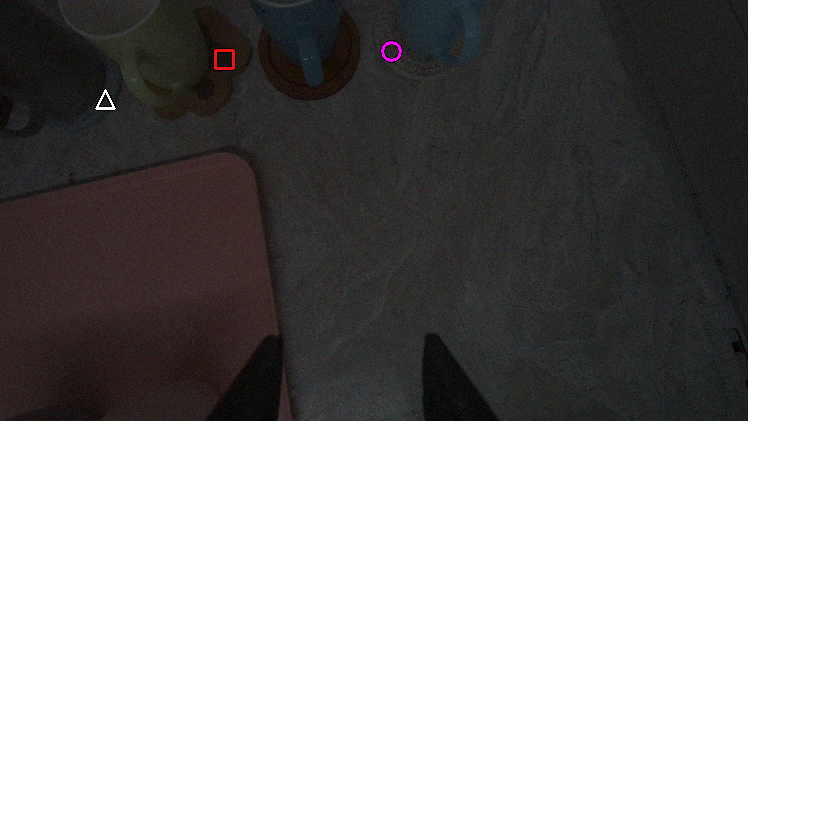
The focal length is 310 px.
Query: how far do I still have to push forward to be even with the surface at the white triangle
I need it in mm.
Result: About 277 millimeters
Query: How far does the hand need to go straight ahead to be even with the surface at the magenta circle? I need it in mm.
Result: About 294 millimeters
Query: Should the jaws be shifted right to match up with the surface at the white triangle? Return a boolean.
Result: False
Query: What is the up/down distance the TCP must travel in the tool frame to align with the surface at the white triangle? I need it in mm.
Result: Up 2 millimeters
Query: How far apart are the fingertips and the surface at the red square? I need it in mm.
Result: About 325 millimeters
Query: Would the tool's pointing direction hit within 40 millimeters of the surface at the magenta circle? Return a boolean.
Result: False
